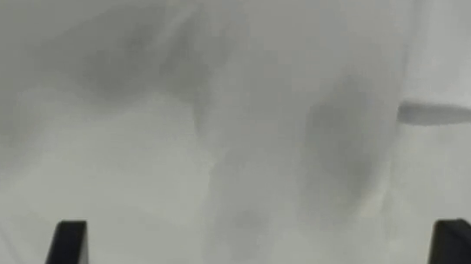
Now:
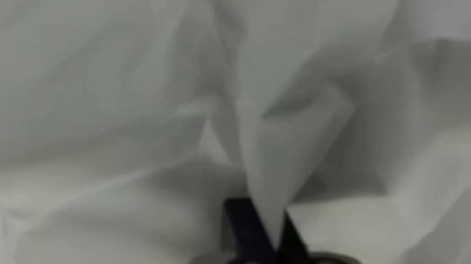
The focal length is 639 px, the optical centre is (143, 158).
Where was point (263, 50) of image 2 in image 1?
out of view
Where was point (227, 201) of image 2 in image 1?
moved
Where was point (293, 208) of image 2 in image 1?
moved
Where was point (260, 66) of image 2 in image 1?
out of view
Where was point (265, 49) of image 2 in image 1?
out of view
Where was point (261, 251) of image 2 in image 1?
on the gripper
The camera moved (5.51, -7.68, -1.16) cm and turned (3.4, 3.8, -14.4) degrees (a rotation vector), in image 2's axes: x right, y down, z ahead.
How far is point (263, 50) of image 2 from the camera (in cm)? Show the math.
Match in image 1: out of view, so can't triangulate
Depth by eye ≈ 14.6 cm
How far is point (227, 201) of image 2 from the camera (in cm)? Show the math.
Match in image 1: it moved, so can't triangulate
Depth by eye ≈ 16.3 cm
